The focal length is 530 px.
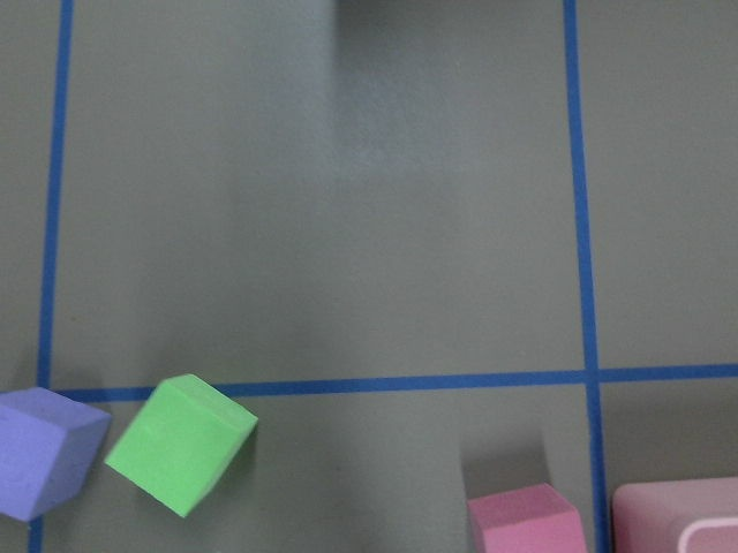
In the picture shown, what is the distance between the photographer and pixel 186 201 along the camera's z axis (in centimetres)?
39.5

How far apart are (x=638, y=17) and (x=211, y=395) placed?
1.386 ft

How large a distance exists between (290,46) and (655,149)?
11.30 inches

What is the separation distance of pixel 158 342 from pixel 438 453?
8.54 inches

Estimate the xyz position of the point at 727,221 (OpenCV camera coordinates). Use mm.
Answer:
(266, -39, 394)

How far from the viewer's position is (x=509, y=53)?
40.5 cm

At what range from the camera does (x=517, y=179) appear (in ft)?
1.301

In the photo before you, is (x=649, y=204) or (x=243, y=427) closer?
(x=243, y=427)

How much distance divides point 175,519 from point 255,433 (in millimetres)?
81

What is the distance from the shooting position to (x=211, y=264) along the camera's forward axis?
1.282 feet

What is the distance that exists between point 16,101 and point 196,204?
16.0cm

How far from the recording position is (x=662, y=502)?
32.4cm

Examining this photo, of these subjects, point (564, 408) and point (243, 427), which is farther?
point (564, 408)

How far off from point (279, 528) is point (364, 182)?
255mm

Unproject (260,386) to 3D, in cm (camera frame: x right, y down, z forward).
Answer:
(-7.9, 8.1, 38.3)

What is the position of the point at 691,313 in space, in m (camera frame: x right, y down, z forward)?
(0.235, 0.029, 0.388)

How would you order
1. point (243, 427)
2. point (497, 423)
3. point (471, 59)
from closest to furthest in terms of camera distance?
point (243, 427) < point (497, 423) < point (471, 59)

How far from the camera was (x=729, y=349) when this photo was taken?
0.386 m

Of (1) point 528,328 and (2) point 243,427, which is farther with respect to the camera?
(1) point 528,328

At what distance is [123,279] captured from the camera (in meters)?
0.390

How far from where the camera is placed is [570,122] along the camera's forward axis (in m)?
0.400

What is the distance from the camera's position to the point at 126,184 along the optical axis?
396 mm

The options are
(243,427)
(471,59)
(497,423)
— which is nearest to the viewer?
(243,427)
